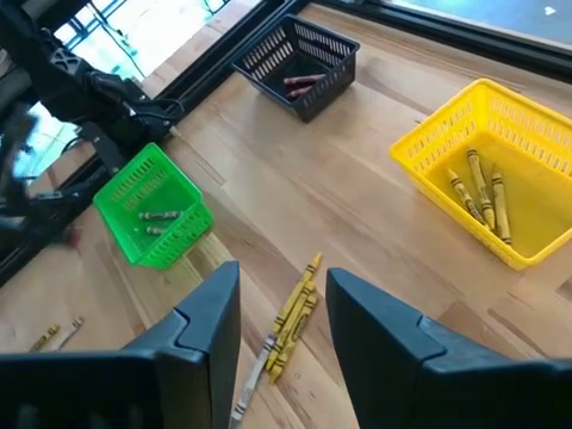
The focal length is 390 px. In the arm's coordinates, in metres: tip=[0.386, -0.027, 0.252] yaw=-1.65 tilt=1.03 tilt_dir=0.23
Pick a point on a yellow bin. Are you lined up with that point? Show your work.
Yellow bin: pixel (563, 166)
Where the gripper would land, going straight down: (418, 407)
Error right in the image ≈ 0.158 m
Error up in the image ≈ 0.173 m
Image right, in the arm's axes = (cos(yaw), sin(yaw)) = (cos(-1.65), sin(-1.65)) = (-0.079, -0.997)
Image up, in the arm's axes = (-sin(yaw), cos(yaw)) = (0.997, -0.079)
Move = error right * image right + error up * image up = 0.158 * (-0.079, -0.997) + 0.173 * (0.997, -0.079) = (0.160, -0.171) m
New position = tip + move = (0.386, -0.027) + (0.160, -0.171) = (0.546, -0.198) m
Distance to move = sqrt(0.160^2 + (-0.171)^2) = 0.234 m
Lined up (within 0.02 m)? 0.234 >= 0.02, so no
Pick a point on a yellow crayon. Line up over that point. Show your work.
Yellow crayon: pixel (472, 155)
Where the gripper would land, going straight down: (418, 407)
Error right in the image ≈ 0.099 m
Error up in the image ≈ 0.213 m
Image right, in the arm's axes = (cos(yaw), sin(yaw)) = (cos(-1.65), sin(-1.65)) = (-0.079, -0.997)
Image up, in the arm's axes = (-sin(yaw), cos(yaw)) = (0.997, -0.079)
Move = error right * image right + error up * image up = 0.099 * (-0.079, -0.997) + 0.213 * (0.997, -0.079) = (0.205, -0.116) m
New position = tip + move = (0.386, -0.027) + (0.205, -0.116) = (0.591, -0.143) m
Distance to move = sqrt(0.205^2 + (-0.116)^2) = 0.236 m
Lined up before moving (within 0.02 m)? 0.236 >= 0.02, so no
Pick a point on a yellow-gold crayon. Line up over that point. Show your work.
Yellow-gold crayon: pixel (496, 179)
Where the gripper would land, going straight down: (418, 407)
Error right in the image ≈ 0.110 m
Error up in the image ≈ 0.180 m
Image right, in the arm's axes = (cos(yaw), sin(yaw)) = (cos(-1.65), sin(-1.65)) = (-0.079, -0.997)
Image up, in the arm's axes = (-sin(yaw), cos(yaw)) = (0.997, -0.079)
Move = error right * image right + error up * image up = 0.110 * (-0.079, -0.997) + 0.180 * (0.997, -0.079) = (0.171, -0.124) m
New position = tip + move = (0.386, -0.027) + (0.171, -0.124) = (0.557, -0.151) m
Distance to move = sqrt(0.171^2 + (-0.124)^2) = 0.211 m
Lined up before moving (within 0.02 m)? 0.211 >= 0.02, so no
